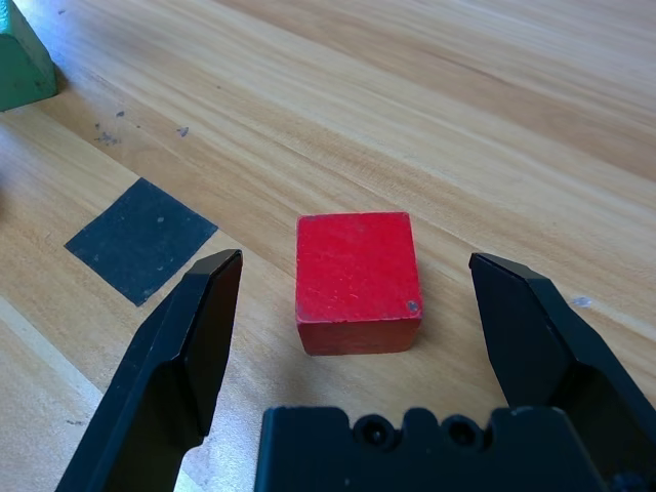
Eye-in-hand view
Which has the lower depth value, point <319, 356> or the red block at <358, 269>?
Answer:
The red block at <358, 269>
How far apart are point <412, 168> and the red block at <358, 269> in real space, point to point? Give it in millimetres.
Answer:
88mm
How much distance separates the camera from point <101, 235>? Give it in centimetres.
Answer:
18.8cm
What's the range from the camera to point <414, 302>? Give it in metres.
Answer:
0.122m
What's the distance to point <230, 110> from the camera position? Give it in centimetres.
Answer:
22.6cm
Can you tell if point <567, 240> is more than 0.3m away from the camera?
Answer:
No
